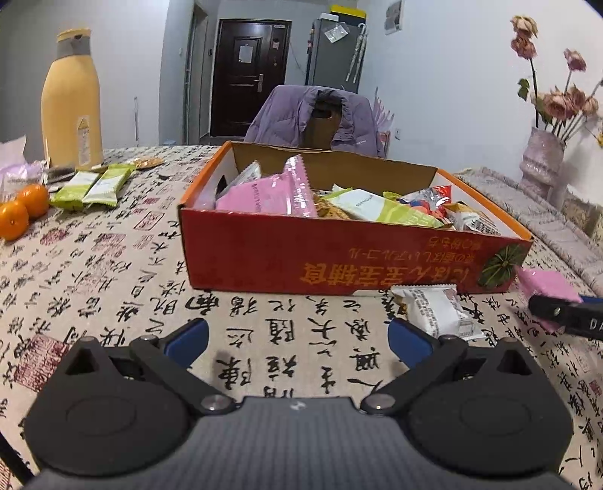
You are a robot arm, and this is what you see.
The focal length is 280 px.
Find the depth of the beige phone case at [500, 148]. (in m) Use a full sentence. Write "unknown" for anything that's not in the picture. unknown
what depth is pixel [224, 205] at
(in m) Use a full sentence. In camera coordinates, pixel [224, 205] has a depth of 0.222 meters.
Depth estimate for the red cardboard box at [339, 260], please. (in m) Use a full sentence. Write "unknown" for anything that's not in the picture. The distance from the camera to the red cardboard box at [339, 260] is 0.201 meters.
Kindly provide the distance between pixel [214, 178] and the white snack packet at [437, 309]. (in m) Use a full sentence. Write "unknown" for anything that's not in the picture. The actual distance between pixel [214, 178] and the white snack packet at [437, 309] is close to 0.225 meters.
